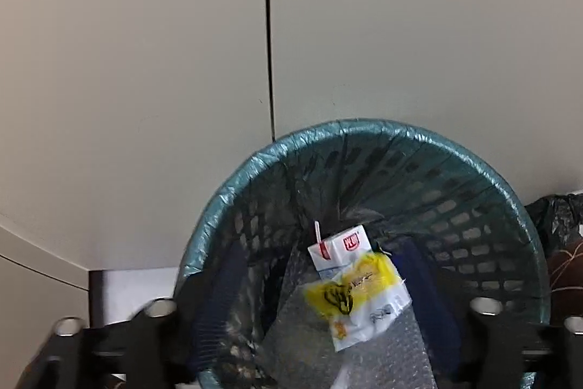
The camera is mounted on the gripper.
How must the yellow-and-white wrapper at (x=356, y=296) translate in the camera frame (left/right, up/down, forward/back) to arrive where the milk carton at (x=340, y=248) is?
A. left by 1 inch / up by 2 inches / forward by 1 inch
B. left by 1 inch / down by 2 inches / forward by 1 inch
A.
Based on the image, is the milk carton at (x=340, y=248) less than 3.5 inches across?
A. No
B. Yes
B.
